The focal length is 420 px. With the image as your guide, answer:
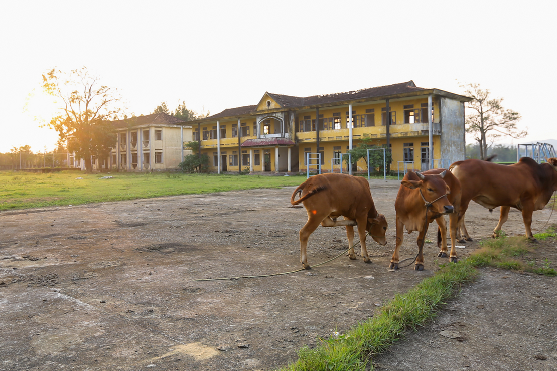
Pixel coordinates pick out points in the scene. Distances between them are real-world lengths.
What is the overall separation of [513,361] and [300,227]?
6.53 m

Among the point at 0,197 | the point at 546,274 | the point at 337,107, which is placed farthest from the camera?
the point at 337,107

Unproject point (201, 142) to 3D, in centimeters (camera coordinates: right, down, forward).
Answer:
(-980, -536, 5178)

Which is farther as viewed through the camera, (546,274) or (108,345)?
(546,274)

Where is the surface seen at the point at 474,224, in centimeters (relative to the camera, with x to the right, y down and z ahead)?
(439, 87, 1062)

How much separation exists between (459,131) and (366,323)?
39.8 m

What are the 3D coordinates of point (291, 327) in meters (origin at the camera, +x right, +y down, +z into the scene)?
(0.08, 1.24, 3.81)

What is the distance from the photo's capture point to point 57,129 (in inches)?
2094

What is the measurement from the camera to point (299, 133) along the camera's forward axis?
44.0 metres

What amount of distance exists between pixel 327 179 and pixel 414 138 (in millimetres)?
33850

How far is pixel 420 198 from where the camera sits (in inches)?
240

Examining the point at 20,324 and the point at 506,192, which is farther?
the point at 506,192

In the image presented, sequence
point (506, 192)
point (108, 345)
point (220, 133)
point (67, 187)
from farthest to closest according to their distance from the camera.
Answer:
point (220, 133)
point (67, 187)
point (506, 192)
point (108, 345)

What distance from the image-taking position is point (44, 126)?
173 feet

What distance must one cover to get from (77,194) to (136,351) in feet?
56.0

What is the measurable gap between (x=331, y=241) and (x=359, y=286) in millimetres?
3208

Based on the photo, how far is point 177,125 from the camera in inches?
2124

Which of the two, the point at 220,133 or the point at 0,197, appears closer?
the point at 0,197

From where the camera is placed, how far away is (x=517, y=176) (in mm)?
7870

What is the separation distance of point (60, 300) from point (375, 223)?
4.55m

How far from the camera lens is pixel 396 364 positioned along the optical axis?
3194 mm

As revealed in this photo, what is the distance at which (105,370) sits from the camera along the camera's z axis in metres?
2.86

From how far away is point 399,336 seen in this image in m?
3.65
